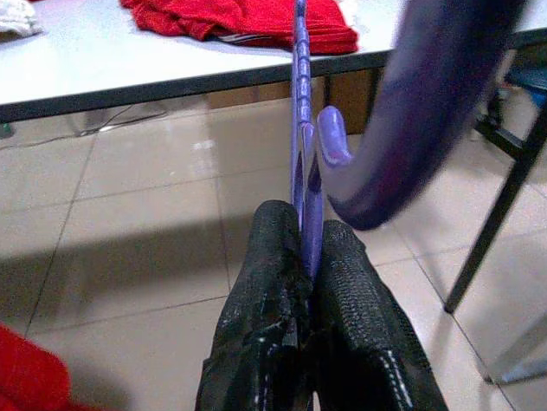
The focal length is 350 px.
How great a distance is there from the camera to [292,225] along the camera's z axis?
0.260 ft

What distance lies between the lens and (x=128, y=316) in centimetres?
96.7

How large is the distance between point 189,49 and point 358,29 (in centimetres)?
19.6

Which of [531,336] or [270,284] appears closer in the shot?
[270,284]

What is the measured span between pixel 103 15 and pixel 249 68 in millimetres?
357

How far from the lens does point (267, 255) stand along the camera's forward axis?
0.069 meters

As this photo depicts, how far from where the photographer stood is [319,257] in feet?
0.245

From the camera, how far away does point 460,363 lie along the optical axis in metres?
0.813

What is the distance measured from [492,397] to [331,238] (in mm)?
918

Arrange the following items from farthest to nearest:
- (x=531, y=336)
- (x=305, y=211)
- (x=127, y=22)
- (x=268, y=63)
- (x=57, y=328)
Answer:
(x=57, y=328) → (x=531, y=336) → (x=127, y=22) → (x=268, y=63) → (x=305, y=211)

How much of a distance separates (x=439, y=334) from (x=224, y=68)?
0.829 m

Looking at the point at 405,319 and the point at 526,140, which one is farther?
the point at 526,140

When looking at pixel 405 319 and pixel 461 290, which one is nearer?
pixel 405 319

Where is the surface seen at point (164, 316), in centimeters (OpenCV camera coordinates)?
(-29.6, 30.3, 95.7)

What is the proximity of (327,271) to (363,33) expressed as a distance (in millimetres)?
395

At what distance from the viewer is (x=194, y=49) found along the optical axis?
15.25 inches

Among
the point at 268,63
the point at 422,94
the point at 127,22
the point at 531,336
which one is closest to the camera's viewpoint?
the point at 422,94

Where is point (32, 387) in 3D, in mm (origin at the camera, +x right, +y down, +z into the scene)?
(-236, 177, 345)

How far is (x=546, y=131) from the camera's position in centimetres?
57.6

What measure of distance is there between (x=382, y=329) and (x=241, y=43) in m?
0.383

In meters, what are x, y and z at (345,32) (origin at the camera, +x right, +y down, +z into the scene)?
(0.072, -0.171, 0.345)

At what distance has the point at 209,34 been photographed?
1.335 feet

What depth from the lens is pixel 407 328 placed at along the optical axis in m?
0.061
